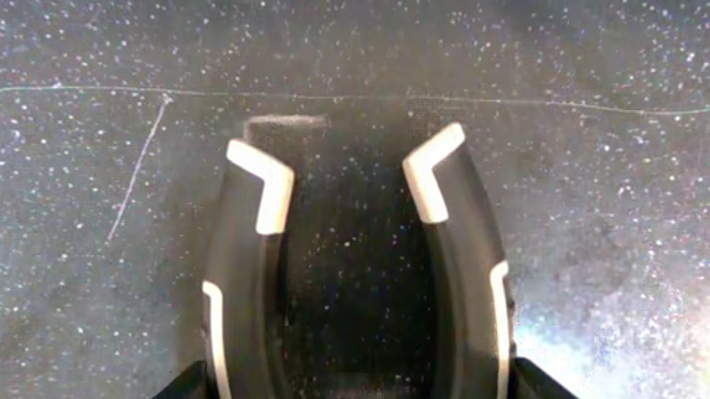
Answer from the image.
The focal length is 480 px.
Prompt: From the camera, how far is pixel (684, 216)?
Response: 0.099m

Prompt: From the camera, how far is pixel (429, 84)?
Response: 0.097m

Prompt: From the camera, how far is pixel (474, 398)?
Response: 0.077m

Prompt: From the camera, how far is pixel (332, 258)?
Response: 0.097m

